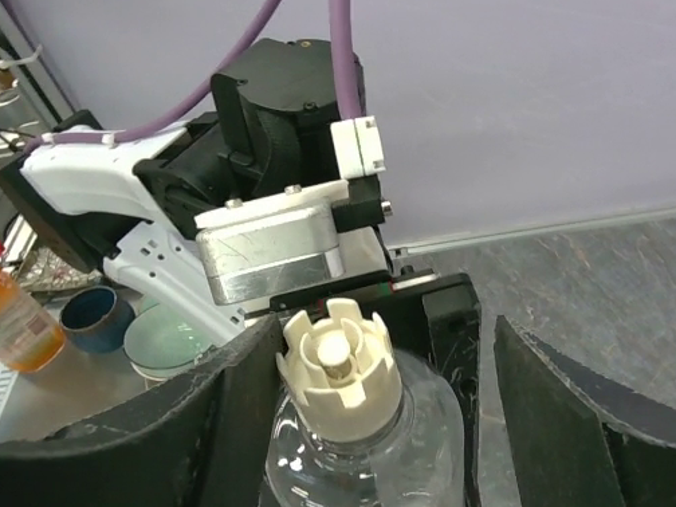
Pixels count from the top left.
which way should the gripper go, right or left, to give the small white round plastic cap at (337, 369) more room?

Right.

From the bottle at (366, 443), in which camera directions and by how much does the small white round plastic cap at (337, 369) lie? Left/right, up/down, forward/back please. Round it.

Left 1 cm; up 2 cm; back 1 cm.

